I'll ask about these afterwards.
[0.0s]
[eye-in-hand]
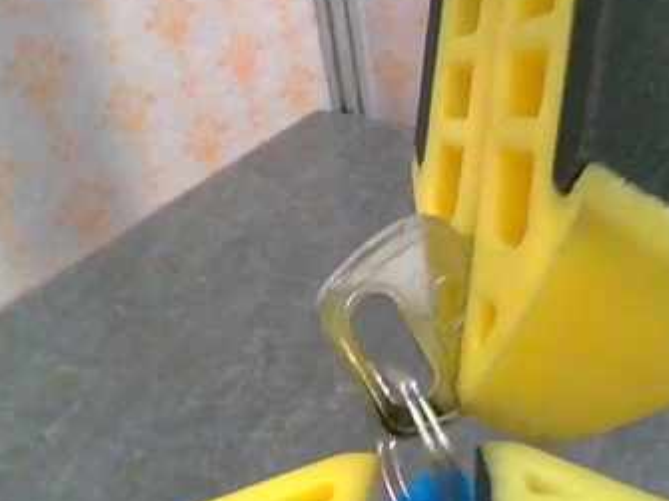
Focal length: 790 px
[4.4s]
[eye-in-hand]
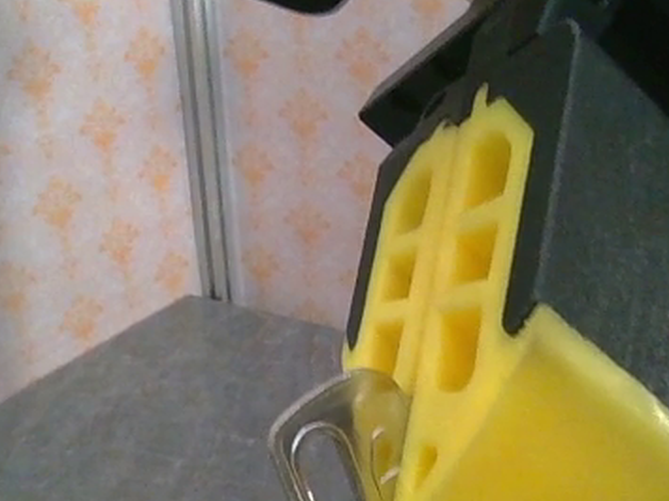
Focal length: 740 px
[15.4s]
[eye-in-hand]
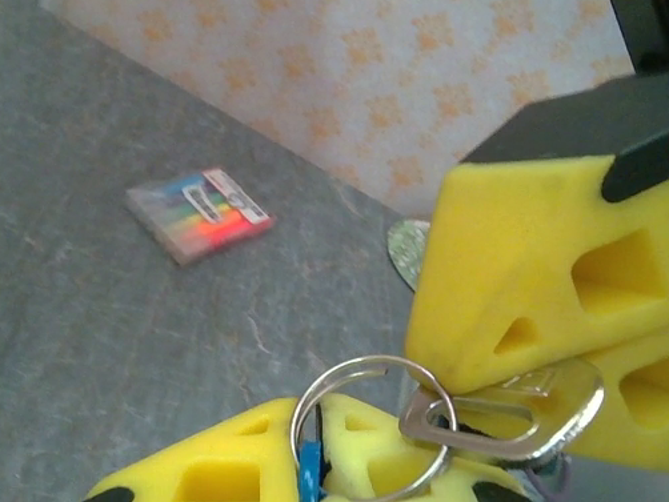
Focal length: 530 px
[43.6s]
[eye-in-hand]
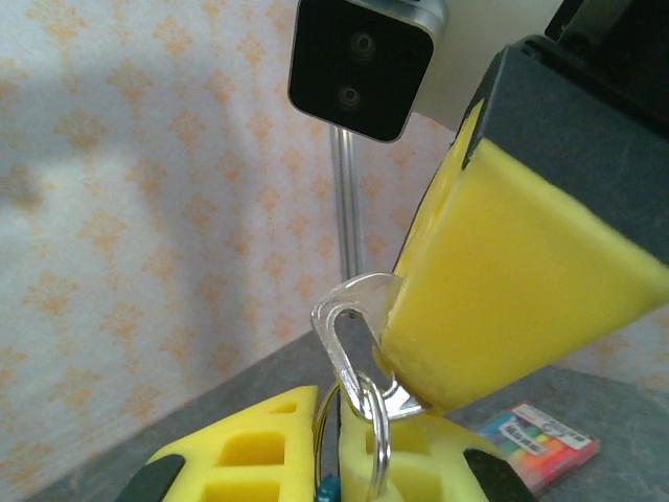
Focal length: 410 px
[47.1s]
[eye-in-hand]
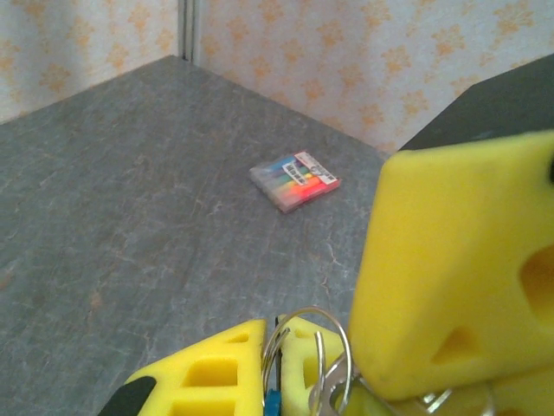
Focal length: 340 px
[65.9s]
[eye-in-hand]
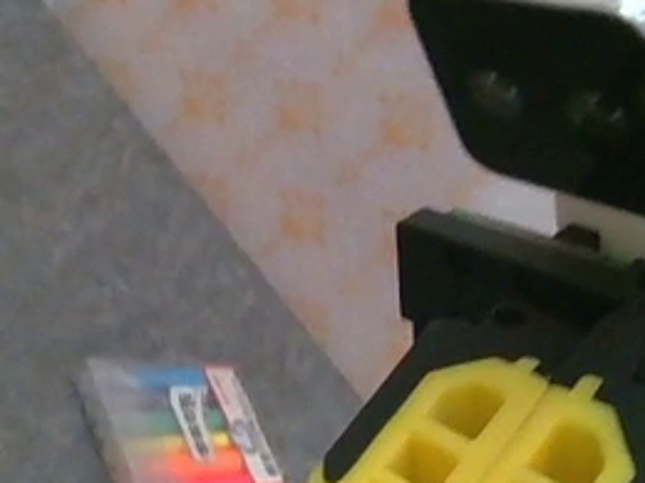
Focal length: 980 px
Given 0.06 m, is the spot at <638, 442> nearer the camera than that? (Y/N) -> N
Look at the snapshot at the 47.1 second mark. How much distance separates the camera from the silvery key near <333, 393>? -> About 0.058 m.
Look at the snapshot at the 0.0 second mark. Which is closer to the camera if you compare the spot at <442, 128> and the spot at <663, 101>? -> The spot at <663, 101>, by the look of it.
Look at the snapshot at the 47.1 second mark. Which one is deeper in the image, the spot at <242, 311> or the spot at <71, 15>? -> The spot at <71, 15>.
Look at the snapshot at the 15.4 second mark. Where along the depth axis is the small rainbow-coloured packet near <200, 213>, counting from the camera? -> 0.528 m.
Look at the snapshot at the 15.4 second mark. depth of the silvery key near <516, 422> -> Maybe 0.073 m.
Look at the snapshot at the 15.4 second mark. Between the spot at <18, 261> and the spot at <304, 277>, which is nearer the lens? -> Pretty sure it's the spot at <18, 261>.
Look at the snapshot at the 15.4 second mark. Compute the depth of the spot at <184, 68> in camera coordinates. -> Around 0.764 m.
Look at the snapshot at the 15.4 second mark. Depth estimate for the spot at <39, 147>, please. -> 0.512 m from the camera.
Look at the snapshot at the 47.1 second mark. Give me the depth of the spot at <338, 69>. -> Depth: 0.723 m.
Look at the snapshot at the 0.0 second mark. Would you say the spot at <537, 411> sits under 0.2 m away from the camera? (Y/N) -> Y
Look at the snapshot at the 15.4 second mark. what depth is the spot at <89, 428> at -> About 0.355 m.
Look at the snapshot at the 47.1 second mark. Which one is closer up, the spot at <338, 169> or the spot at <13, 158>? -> That would be the spot at <13, 158>.
